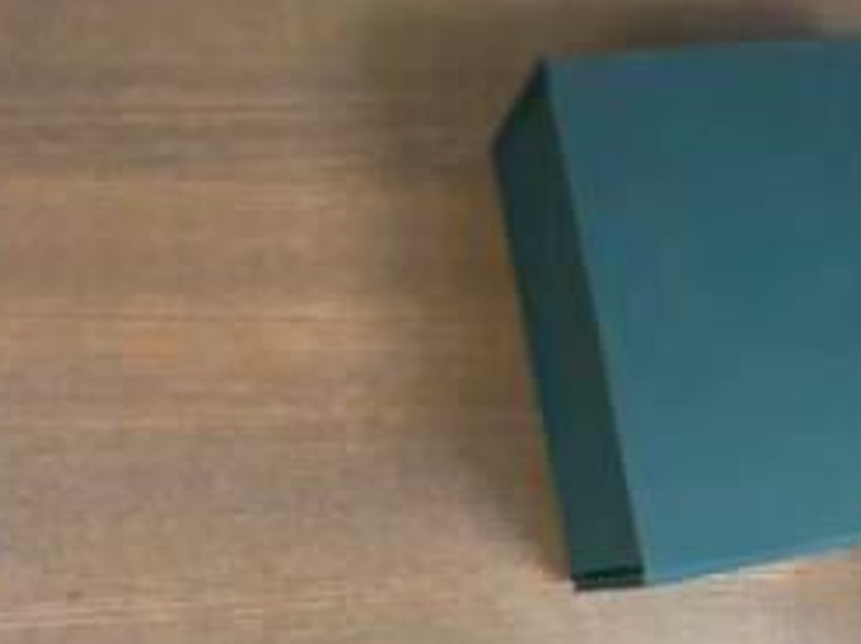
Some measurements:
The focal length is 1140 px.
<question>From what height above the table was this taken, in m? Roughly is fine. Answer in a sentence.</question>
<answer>It's 0.43 m up.</answer>
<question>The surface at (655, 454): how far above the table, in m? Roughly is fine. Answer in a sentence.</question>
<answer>It's 0.08 m up.</answer>
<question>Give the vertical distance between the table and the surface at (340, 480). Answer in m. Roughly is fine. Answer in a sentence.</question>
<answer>It's 0.00 m up.</answer>
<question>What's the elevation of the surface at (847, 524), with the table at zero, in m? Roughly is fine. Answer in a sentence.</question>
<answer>It's 0.08 m up.</answer>
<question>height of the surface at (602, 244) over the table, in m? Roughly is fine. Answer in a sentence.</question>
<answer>It's 0.08 m up.</answer>
